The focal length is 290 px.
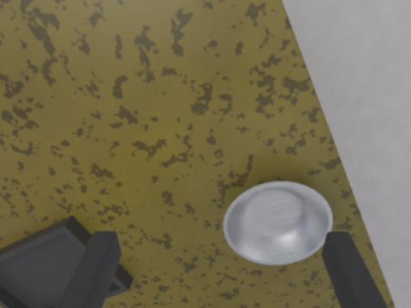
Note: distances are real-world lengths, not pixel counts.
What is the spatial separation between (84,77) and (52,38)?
0.029m

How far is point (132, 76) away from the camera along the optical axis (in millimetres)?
196

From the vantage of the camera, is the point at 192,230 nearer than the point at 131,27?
No

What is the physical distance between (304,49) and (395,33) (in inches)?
9.30

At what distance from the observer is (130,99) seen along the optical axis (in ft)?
0.668

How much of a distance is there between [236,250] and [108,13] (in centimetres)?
19.4

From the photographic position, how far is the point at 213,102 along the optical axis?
0.200 metres

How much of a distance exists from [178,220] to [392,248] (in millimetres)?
1138

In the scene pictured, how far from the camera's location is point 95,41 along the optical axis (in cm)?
18.7

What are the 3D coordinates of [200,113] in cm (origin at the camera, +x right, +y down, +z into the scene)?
(-0.4, -2.9, 20.5)

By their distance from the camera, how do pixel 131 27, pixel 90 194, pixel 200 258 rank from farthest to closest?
pixel 200 258 > pixel 90 194 > pixel 131 27

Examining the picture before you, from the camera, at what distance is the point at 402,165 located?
2.954 feet

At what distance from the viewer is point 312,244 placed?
23.1 centimetres

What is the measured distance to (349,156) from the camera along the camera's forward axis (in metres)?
0.899

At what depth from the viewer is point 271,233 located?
0.246 m

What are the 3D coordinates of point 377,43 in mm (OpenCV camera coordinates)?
(460, -293, 741)

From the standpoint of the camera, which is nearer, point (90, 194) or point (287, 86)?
point (287, 86)
